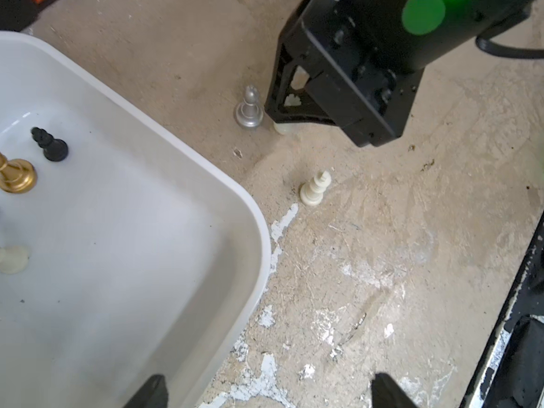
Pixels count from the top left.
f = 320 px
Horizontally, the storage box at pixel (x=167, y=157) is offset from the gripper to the left.
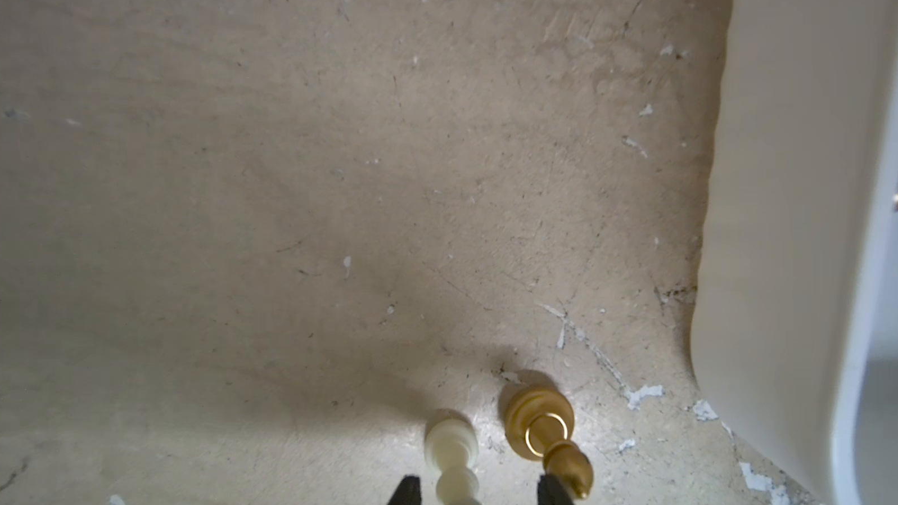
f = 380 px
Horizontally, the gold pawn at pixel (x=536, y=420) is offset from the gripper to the right.
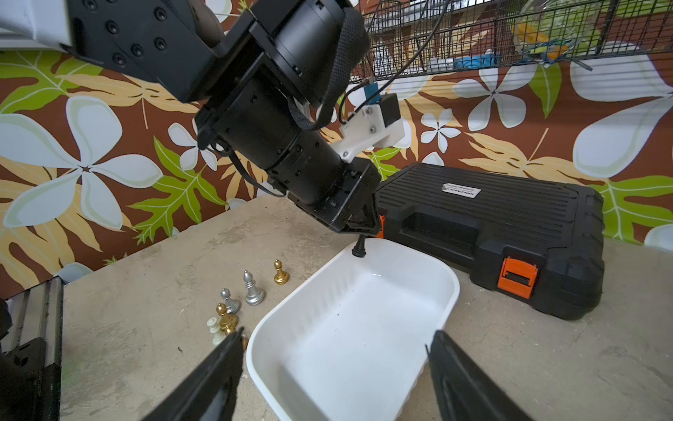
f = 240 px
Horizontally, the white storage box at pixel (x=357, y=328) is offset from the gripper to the right.
